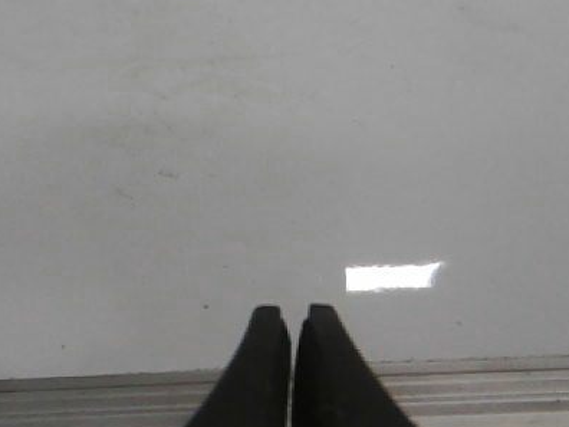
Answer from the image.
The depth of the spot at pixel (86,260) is 189 millimetres.
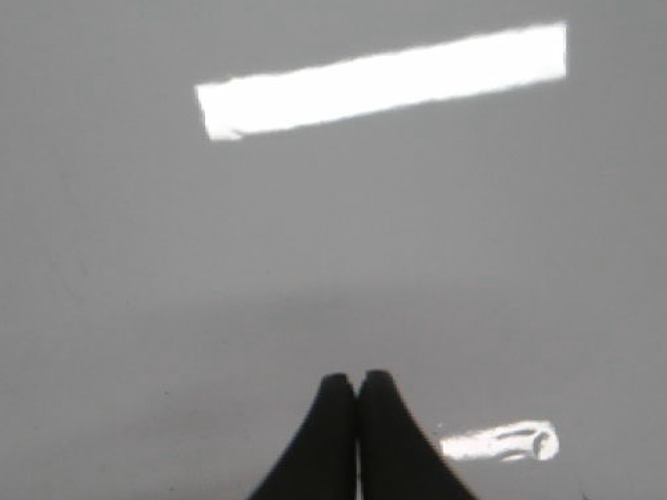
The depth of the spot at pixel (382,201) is 212 millimetres.
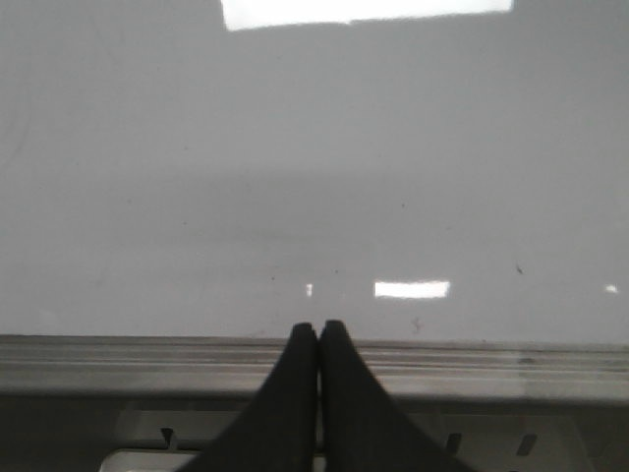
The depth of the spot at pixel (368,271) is 171 millimetres.
